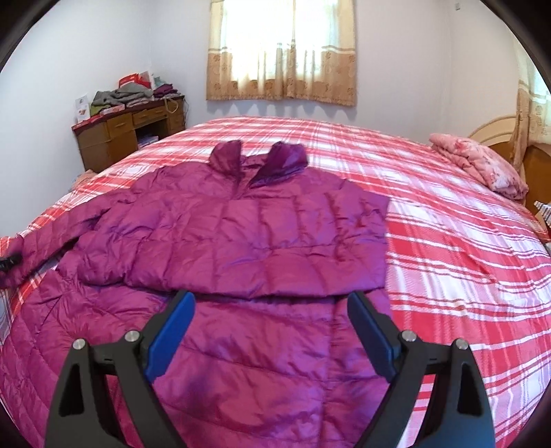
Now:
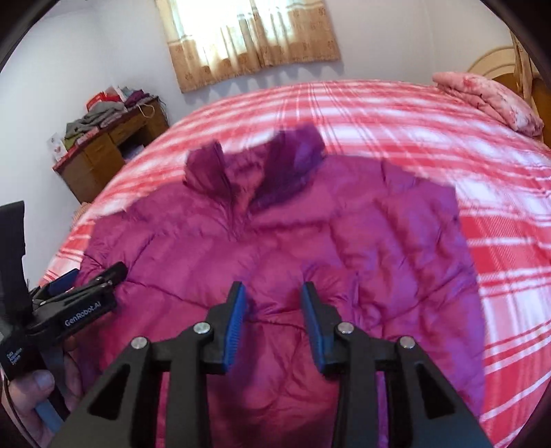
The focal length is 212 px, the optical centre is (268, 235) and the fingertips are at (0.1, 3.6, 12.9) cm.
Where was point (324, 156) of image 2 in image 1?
[305, 168]
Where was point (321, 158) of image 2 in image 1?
[303, 169]
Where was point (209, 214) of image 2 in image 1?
[222, 183]
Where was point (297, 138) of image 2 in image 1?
[290, 150]
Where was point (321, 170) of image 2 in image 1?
[300, 173]
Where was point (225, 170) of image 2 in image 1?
[240, 161]
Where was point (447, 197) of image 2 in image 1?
[379, 200]
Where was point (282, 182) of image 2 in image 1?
[274, 174]
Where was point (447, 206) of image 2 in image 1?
[373, 203]
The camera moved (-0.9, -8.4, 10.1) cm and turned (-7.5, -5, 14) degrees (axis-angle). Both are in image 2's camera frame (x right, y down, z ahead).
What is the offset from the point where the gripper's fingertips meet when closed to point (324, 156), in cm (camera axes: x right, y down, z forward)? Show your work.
Same point in image 1: (305, 168)
Lens distortion: small
Without the rotation = (305, 168) rotated by (7.5, 5, -14) degrees = (305, 125)
Shift in y = 125 - 156 = -31 px
Pixels from centre = 125 - 235 = -110 px
Depth = (focal length · move down - pixels from centre · move ahead) / shift = (212 · (-8.4) - (-110) · 10.1) / (-31) = (-1780.8 - (-1111)) / (-31) = -669.8 / (-31) = 21.6 cm
Right of the camera ≈ 6.1 cm
Down from the camera ≈ -8.6 cm
From the fingertips = (right, down, depth) - fingertips = (6.1, -8.6, 21.6) - (0.1, 3.6, 12.9) = (6.0, -12.2, 8.7) cm
Between the fingers? no
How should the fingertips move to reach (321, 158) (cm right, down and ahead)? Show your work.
Same point in image 1: (303, 169)
Lens distortion: small
Without the rotation = (303, 169) rotated by (7.5, 5, -14) degrees = (303, 127)
Shift in y = 127 - 158 = -31 px
Pixels from centre = 127 - 235 = -108 px
Depth = (focal length · move down - pixels from centre · move ahead) / shift = (212 · (-8.4) - (-108) · 10.1) / (-31) = (-1780.8 - (-1090.8)) / (-31) = -690 / (-31) = 22.3 cm
Right of the camera ≈ 6.0 cm
Down from the camera ≈ -8.7 cm
From the fingertips = (right, down, depth) - fingertips = (6.0, -8.7, 22.3) - (0.1, 3.6, 12.9) = (5.9, -12.3, 9.4) cm
Between the fingers? no
